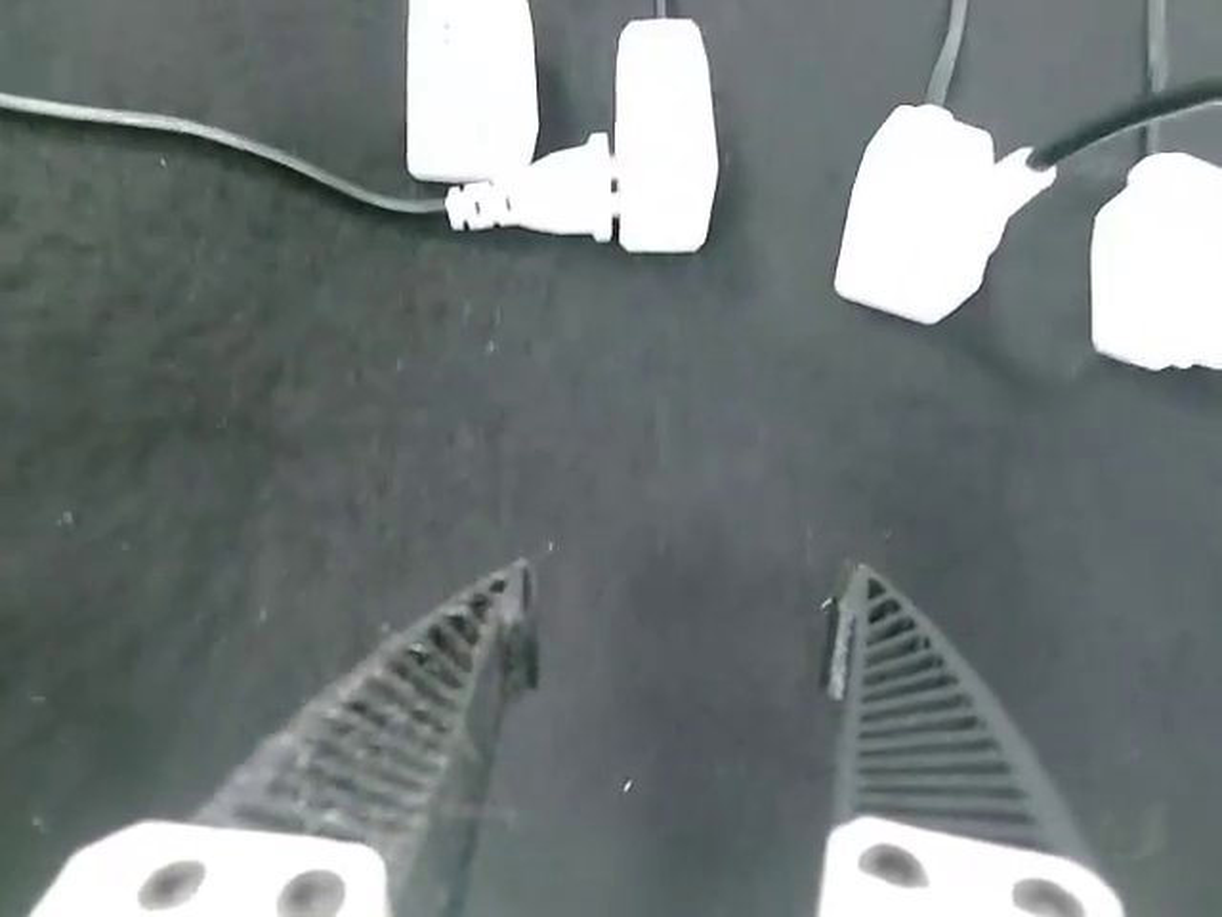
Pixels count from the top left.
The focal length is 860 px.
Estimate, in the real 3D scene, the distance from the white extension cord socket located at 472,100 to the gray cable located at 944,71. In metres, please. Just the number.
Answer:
0.125
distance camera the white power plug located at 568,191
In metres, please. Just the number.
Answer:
0.198
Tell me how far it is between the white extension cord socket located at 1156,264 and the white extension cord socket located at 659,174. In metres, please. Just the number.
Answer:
0.121
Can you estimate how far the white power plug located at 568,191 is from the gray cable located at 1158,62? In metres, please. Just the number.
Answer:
0.176
